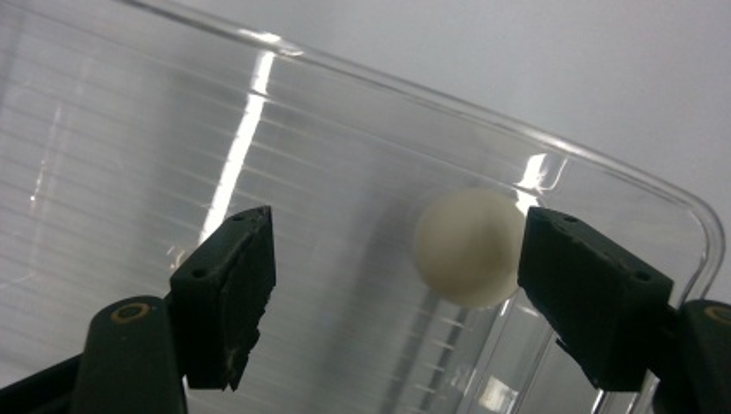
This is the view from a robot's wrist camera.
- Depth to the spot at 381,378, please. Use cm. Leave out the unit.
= 16.7
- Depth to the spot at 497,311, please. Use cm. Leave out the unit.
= 16.2
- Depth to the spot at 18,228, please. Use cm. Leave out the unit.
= 16.8
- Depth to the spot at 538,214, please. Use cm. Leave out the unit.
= 9.5
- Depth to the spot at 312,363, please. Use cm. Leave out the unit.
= 16.8
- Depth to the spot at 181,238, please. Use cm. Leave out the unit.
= 16.5
